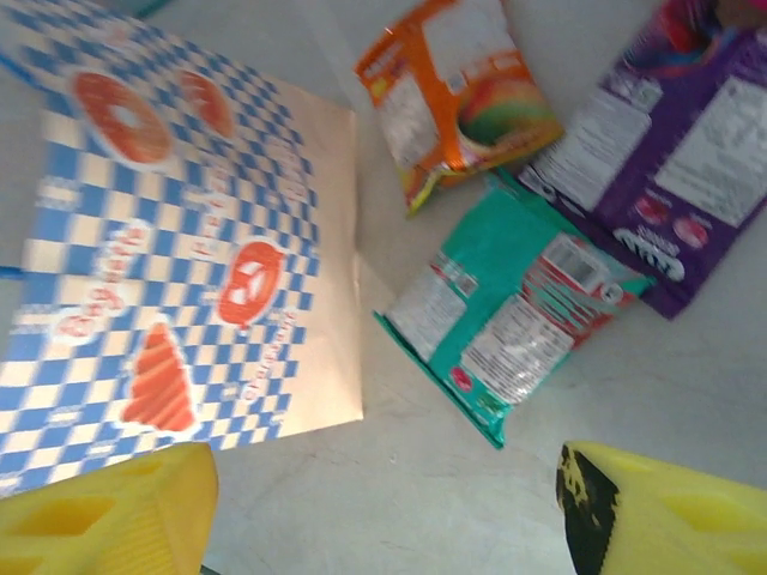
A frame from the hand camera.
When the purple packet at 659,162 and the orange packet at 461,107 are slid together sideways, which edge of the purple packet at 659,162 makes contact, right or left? left
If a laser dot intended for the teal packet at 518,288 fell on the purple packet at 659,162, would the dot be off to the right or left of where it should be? right
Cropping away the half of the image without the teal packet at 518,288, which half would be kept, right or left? right
